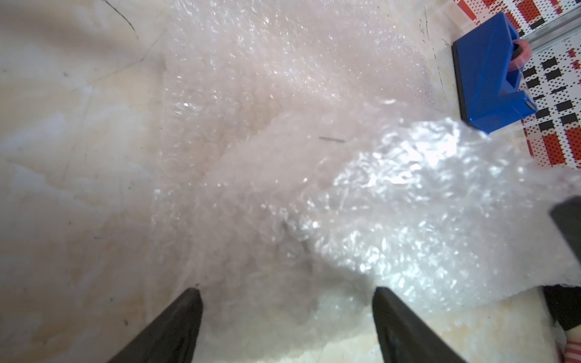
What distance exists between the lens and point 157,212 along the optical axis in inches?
4.25

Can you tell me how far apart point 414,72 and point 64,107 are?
334 mm

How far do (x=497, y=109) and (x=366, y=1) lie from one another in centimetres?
22.4

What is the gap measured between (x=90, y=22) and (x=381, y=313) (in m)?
0.19

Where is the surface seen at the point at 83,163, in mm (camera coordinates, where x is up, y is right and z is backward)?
(8, -94, -96)

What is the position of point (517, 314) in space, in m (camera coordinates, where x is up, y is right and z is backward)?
(-0.163, 0.297, -0.295)

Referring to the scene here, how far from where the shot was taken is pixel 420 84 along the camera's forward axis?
0.923 feet

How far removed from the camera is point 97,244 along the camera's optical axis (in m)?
0.09

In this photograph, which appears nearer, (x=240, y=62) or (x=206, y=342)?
(x=206, y=342)

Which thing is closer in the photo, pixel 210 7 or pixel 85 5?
pixel 85 5

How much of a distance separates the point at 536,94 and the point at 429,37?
455mm

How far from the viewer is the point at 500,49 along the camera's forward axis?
0.31 m

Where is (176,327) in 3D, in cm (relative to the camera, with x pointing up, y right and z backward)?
(-4.9, -4.1, -7.8)

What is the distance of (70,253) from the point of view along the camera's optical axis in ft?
0.29

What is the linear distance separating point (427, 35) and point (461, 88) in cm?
9.4

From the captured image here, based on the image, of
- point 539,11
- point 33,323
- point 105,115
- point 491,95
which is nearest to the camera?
point 33,323

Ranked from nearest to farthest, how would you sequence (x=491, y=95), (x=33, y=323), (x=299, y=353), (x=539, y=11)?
(x=33, y=323) < (x=299, y=353) < (x=491, y=95) < (x=539, y=11)

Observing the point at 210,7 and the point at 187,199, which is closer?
the point at 187,199

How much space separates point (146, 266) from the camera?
10.2cm

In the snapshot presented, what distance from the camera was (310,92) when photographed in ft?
0.58

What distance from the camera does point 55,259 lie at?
0.09 metres

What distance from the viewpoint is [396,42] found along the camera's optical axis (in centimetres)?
27.2
